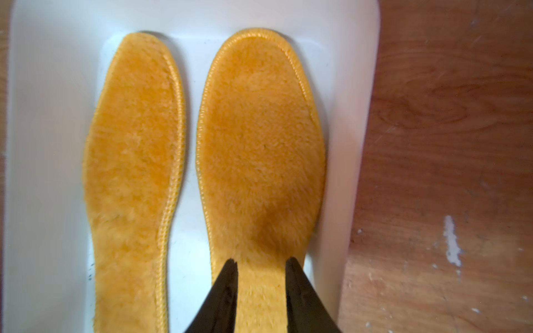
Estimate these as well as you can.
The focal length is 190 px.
Ignoring left-right and up-down, how far ahead of the fingers along the approach axis is the shallow white plastic storage box at column 65, row 37?
(A) 1.7cm
(B) 3.6cm
(C) 7.6cm

C

Ignoring left-right and up-down, how far ahead of the fingers along the approach axis is the yellow insole at column 261, row 150?
(A) 6.3cm
(B) 4.2cm
(C) 9.7cm
(D) 14.7cm

B

Give the up/down error between the gripper's forward axis and the shallow white plastic storage box at column 65, row 37, measured in the wrist camera view.
(A) 10.1cm down
(B) 10.1cm up

B

How should I move — left/right, up/down — so the gripper aims at the yellow insole at column 261, row 150?
(A) 0.0cm left, then 4.3cm down
(B) 0.0cm left, then 4.3cm up

B

Determine if the shallow white plastic storage box at column 65, row 37 is positioned left of the end effector.
(A) No
(B) Yes

B

